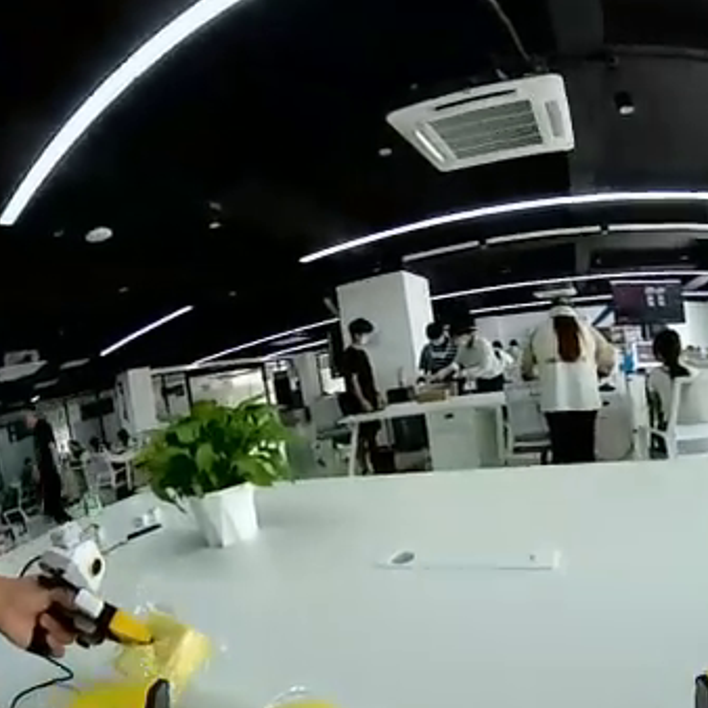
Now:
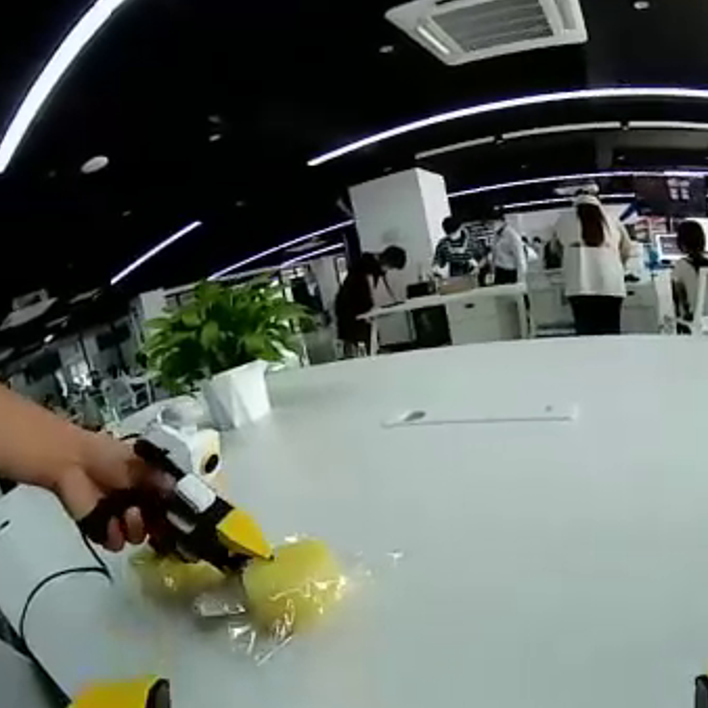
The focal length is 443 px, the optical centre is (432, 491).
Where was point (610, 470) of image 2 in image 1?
[591, 626]
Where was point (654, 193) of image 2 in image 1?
[631, 301]
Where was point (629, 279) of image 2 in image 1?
[604, 389]
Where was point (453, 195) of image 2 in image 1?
[436, 298]
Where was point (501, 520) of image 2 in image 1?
[492, 681]
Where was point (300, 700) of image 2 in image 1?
out of view
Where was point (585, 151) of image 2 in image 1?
[565, 255]
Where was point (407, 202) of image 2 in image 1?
[391, 304]
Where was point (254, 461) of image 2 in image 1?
[246, 591]
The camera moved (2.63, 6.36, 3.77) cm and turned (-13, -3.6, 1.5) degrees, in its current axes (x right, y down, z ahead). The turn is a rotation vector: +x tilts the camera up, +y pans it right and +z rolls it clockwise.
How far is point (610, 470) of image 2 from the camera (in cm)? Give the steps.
Same point in image 1: (591, 626)
Lens distortion: too large to triangulate
Estimated depth: about 43.0 cm
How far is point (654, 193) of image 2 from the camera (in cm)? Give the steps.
Same point in image 1: (631, 301)
Lens distortion: too large to triangulate
Estimated depth: about 229.8 cm
